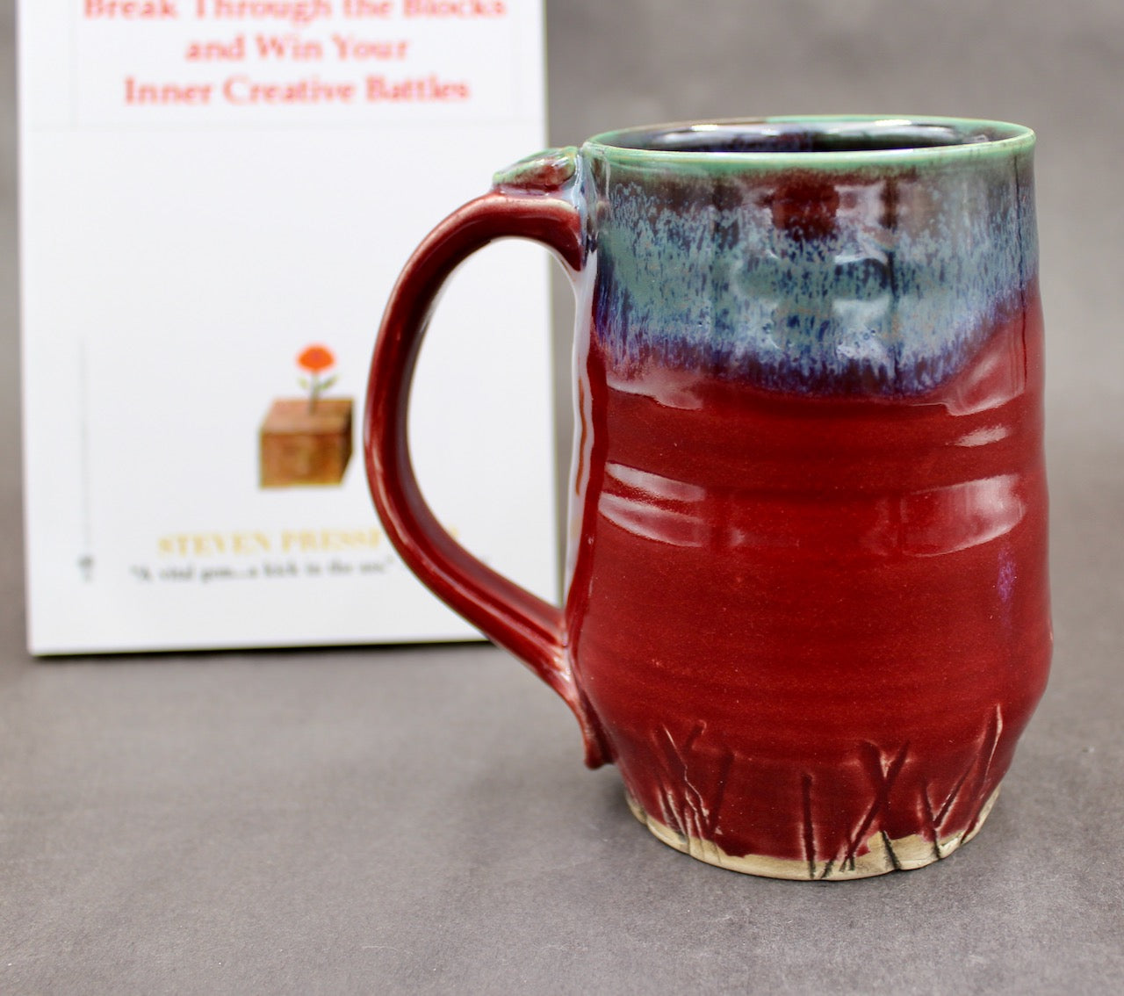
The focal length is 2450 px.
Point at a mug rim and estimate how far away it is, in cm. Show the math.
Position in the image: (815, 125)
Opposite edges: (586, 145), (1034, 135)
Apparent size = √((1034 - 586)² + (145 - 135)²) = 448 px
True size ≈ 8.2 cm
Depth = focal length × true size / apparent size = 2450 × 8.2 / 448 = 44.8 cm
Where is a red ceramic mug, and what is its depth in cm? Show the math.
Position in the image: (775, 477)
Opposite edges: (737, 123), (826, 876)
Apparent size = √((826 - 737)² + (876 - 123)²) = 758 px
True size ≈ 13.0 cm
Depth = focal length × true size / apparent size = 2450 × 13.0 / 758 = 42.0 cm
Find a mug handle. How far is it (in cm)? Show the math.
Position in the image: (385, 418)
Opposite edges: (471, 203), (593, 764)
Apparent size = √((593 - 471)² + (764 - 203)²) = 574 px
True size ≈ 10.7 cm
Depth = focal length × true size / apparent size = 2450 × 10.7 / 574 = 45.7 cm
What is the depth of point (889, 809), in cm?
43.1
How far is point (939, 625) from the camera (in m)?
0.419
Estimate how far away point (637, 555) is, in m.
0.428
